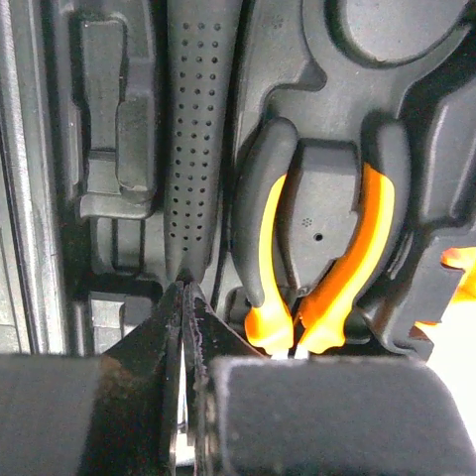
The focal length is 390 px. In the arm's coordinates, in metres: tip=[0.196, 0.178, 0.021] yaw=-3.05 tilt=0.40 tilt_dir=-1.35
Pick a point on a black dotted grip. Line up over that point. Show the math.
Black dotted grip: at (202, 27)
Where the gripper would land: (183, 290)
Offset right in the picture ≈ 0.007 m
Offset up in the picture ≈ 0.089 m
Picture right, in the arm's axes = (cos(yaw), sin(yaw)) = (cos(-3.05), sin(-3.05)) = (-0.996, -0.091)
Picture up, in the arm's axes = (-sin(yaw), cos(yaw)) = (0.091, -0.996)
Move = offset right × picture right + offset up × picture up = 0.007 × (-0.996, -0.091) + 0.089 × (0.091, -0.996) = (0.001, -0.089) m
New position = tip + move = (0.196, 0.178) + (0.001, -0.089) = (0.197, 0.089) m
Distance to move = √(0.001² + (-0.089)²) = 0.089 m
Lined up before the move (within 0.02 m)? 0.089 ≥ 0.02, so no
